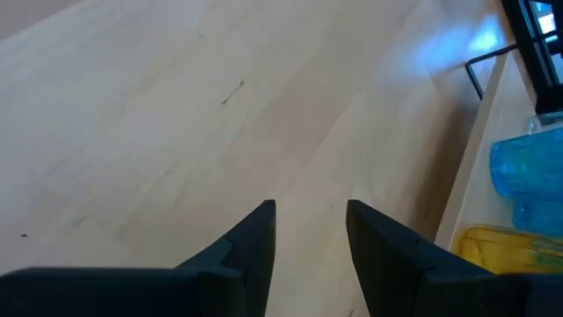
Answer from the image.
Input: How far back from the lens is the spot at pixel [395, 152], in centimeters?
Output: Looks like 25.6 cm.
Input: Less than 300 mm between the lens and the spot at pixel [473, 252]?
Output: yep
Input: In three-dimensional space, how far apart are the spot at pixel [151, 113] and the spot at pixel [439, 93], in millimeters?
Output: About 300 mm apart.
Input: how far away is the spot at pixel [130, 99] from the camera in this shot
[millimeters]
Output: Its depth is about 134 mm.
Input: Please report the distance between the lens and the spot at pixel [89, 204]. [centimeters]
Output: 12.1 cm, roughly.
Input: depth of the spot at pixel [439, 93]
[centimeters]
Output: 31.4 cm or so.
